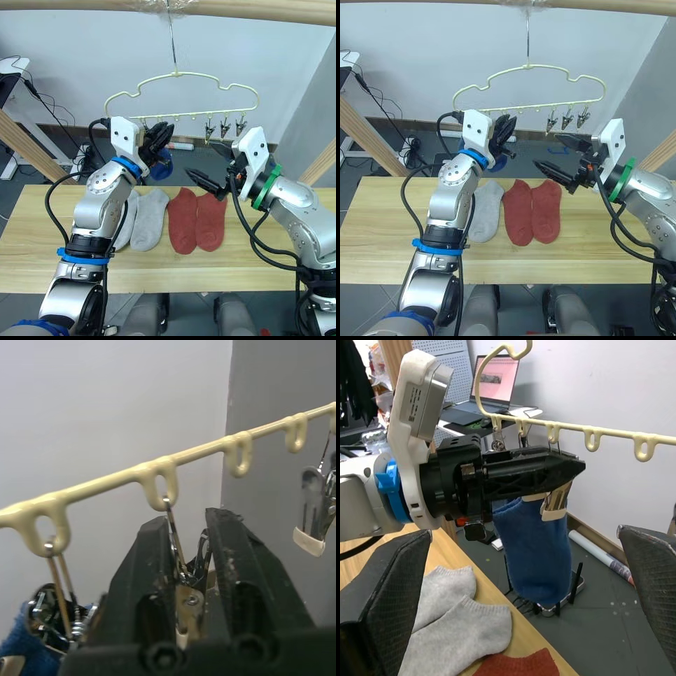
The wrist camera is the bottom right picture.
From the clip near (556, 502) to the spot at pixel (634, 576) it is 0.129 metres.
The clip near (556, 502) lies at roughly 0.223 metres from the camera.
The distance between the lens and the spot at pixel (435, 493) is 0.187 metres.
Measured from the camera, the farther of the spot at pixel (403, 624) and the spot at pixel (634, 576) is the spot at pixel (634, 576).
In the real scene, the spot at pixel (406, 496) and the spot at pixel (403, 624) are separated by 0.123 metres, point to point.
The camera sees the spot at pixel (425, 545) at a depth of 0.099 metres.
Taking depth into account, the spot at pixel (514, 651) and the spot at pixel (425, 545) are 0.285 metres apart.
